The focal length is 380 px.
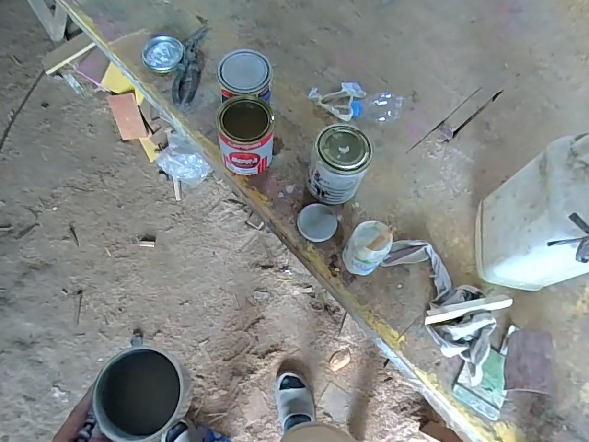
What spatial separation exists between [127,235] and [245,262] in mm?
520

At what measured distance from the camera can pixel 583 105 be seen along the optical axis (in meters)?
0.938

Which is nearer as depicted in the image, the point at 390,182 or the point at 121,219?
the point at 390,182

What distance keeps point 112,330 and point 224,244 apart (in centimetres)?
54.7

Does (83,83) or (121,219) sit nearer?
(121,219)

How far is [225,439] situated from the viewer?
1.355 meters

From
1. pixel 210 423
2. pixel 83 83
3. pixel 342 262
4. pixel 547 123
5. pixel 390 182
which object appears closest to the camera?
pixel 342 262

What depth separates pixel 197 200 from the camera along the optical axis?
1.639 metres

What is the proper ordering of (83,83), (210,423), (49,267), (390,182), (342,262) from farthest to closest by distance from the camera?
(83,83), (49,267), (210,423), (390,182), (342,262)

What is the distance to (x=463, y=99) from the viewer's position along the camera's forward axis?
36.53 inches

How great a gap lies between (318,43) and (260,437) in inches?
50.87

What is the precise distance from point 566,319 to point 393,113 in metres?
0.516

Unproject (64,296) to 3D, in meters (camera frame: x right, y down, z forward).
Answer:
(-0.921, 0.304, 1.482)

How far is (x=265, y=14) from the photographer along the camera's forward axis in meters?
0.995

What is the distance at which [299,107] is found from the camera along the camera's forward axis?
0.890m

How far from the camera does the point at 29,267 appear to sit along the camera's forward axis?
150.9 centimetres

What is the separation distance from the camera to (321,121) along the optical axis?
2.877ft

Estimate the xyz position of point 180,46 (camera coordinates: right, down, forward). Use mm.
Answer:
(-275, -419, 908)

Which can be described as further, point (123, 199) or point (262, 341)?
point (123, 199)

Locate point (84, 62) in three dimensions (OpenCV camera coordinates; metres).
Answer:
(-1.010, -0.759, 1.782)

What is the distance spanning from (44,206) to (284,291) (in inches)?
43.49

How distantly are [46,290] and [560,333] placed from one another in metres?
1.661

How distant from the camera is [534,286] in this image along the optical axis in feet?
2.279
